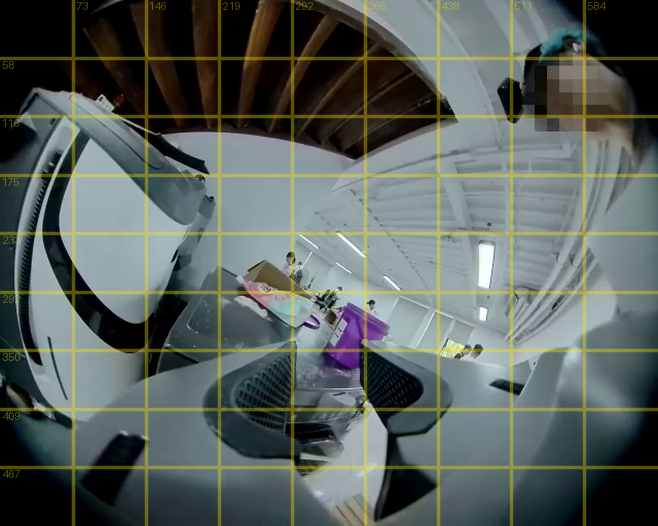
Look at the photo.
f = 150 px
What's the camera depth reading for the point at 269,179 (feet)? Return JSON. {"estimate_ft": 4.3}
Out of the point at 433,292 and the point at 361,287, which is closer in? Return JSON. {"estimate": "point at 433,292"}
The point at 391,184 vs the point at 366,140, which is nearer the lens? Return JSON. {"estimate": "point at 366,140"}
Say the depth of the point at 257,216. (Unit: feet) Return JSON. {"estimate_ft": 4.3}
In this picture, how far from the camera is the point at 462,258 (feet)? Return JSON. {"estimate_ft": 7.0}
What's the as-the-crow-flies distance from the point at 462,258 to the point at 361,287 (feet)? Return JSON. {"estimate_ft": 12.8}
